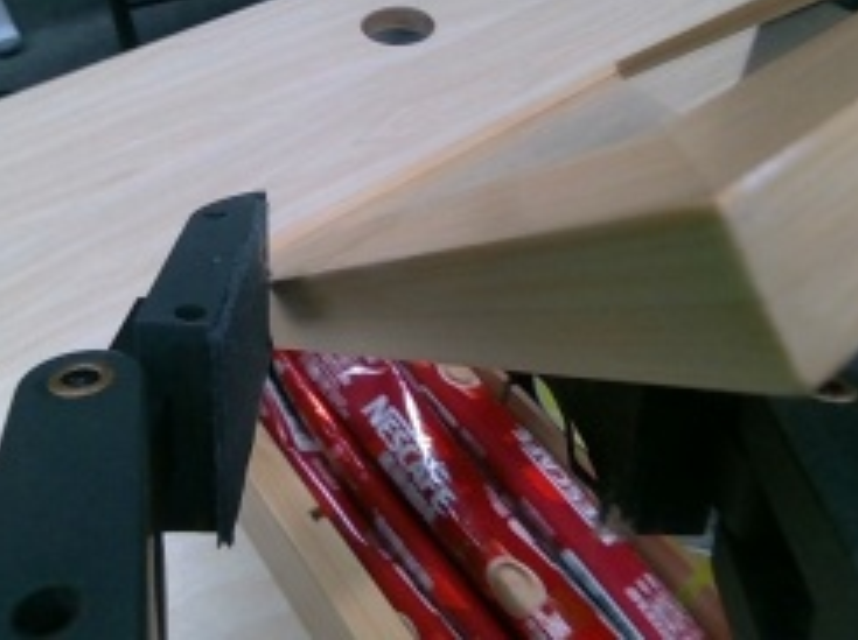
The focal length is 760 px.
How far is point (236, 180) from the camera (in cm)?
41.3
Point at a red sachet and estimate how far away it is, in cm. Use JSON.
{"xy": [614, 578], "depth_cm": 19.2}
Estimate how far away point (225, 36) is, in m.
0.518
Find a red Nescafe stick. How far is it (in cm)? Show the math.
Location: (400, 435)
Edge pixels: (426, 519), (483, 473)
Apparent size = sqrt((483 - 426)**2 + (519 - 473)**2) = 73 px
True size ~ 2.0 cm
Distance from the camera = focal length * true size / apparent size = 760 * 2.0 / 73 = 20.8 cm
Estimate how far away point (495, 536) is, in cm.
19.3
